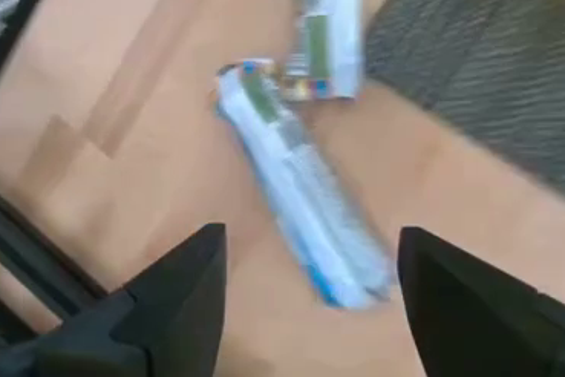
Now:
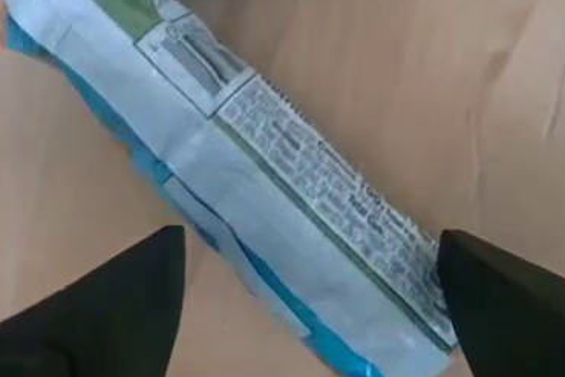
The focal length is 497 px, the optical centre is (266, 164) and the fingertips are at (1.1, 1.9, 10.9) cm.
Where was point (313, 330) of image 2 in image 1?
[310, 263]
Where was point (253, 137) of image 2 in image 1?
[304, 174]
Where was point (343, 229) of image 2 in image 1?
[334, 225]
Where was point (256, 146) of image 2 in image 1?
[305, 178]
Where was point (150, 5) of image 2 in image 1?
[281, 111]
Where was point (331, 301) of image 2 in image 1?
[320, 253]
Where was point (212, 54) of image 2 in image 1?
[299, 135]
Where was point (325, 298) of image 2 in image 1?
[318, 250]
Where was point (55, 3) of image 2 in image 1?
[239, 101]
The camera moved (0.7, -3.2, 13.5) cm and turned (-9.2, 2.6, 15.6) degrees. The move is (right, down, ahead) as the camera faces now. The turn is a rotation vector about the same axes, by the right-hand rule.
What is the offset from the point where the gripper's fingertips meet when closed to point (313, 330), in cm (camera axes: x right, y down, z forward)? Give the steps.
In image 1: (310, 263)
Lens distortion: small
Corrected for the turn = (310, 263) rotated by (9.2, -2.6, -15.6) degrees = (301, 171)
Disparity in y = 171 - 330 = -159 px
Pixels from centre = 171 - 164 = 7 px
Depth = (focal length * move down - pixels from centre * move ahead) / disparity = (497 * (-3.2) - 7 * 13.5) / (-159) = (-1590.4 - 94.5) / (-159) = -1684.9 / (-159) = 10.6 cm
Right of the camera = (x - centre x) * depth / focal length = (313 - 266) * 10.6 / 497 = 1.0 cm
Down from the camera = (y - centre y) * depth / focal length = (330 - 164) * 10.6 / 497 = 3.5 cm
From the fingertips = (right, down, depth) - fingertips = (1.0, 3.5, 10.6) - (1.1, 1.9, 10.9) = (-0.1, 1.6, -0.3) cm
Is that point where the fingertips would close? maybe
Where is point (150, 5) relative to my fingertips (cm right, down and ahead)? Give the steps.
In image 1: (281, 111)
Lens distortion: small
Corrected for the turn = (281, 111) rotated by (9.2, -2.6, -15.6) degrees = (232, 30)
Disparity in x = 232 - 150 = 82 px
Pixels from centre = 232 - 266 = -34 px
Depth = (focal length * move right - pixels from centre * move ahead) / disparity = (497 * 0.7 - (-34) * 13.5) / 82 = (347.9 - (-459)) / 82 = 806.9 / 82 = 9.8 cm
Right of the camera = (x - centre x) * depth / focal length = (150 - 266) * 9.8 / 497 = -2.3 cm
Down from the camera = (y - centre y) * depth / focal length = (5 - 164) * 9.8 / 497 = -3.1 cm
From the fingertips = (right, down, depth) - fingertips = (-2.3, -3.1, 9.8) - (1.1, 1.9, 10.9) = (-3.4, -5.0, -1.1) cm
Is that point where the fingertips would close? no
